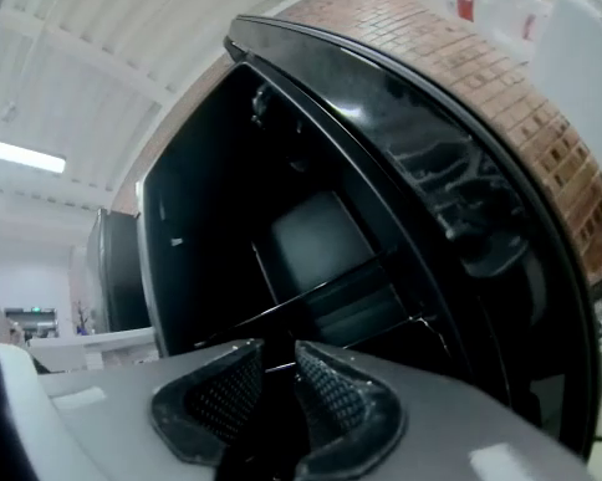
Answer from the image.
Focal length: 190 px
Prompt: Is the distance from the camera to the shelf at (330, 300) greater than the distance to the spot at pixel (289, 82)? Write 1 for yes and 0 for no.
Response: 1

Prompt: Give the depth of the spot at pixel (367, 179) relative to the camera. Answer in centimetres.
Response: The camera is 12.9 centimetres from the spot at pixel (367, 179).

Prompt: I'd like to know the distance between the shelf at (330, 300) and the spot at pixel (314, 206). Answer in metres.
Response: My estimate is 0.238 metres.

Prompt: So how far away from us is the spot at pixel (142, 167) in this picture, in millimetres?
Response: 1272 millimetres or so.

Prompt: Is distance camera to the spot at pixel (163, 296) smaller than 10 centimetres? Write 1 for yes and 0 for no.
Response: 0

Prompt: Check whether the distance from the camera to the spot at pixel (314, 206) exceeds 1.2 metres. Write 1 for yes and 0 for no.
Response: 0

